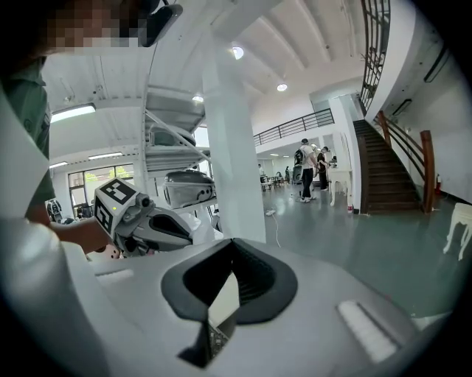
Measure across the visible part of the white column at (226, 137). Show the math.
Physical span ~ 31.1 cm
Endpoints: (208, 140), (252, 134)
Span in pixels = sqrt((252 - 208)**2 + (140 - 134)**2) = 44 px
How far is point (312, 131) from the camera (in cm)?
463.1
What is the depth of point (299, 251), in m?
1.028
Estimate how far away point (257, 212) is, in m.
0.765
